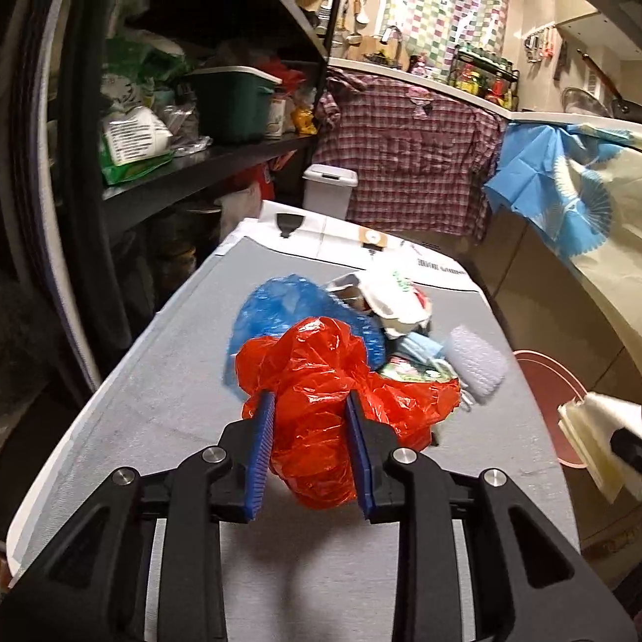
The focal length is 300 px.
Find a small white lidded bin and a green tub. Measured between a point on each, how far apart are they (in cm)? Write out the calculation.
Small white lidded bin: at (328, 190), depth ≈ 103.3 cm
Green tub: at (232, 101), depth ≈ 45.9 cm
Offset across the image ≈ 22.1 cm
Depth offset = 103.3 − 45.9 = 57.4 cm
Distance = √(offset across the image² + depth offset²) = √(22.1² + 57.4²) = 61.5 cm
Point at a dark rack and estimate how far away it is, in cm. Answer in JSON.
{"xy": [212, 158], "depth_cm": 38.6}
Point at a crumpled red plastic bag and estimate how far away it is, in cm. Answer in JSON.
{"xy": [311, 395], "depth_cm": 11.4}
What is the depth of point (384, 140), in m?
1.070
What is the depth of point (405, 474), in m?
0.069
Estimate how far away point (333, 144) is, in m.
1.120
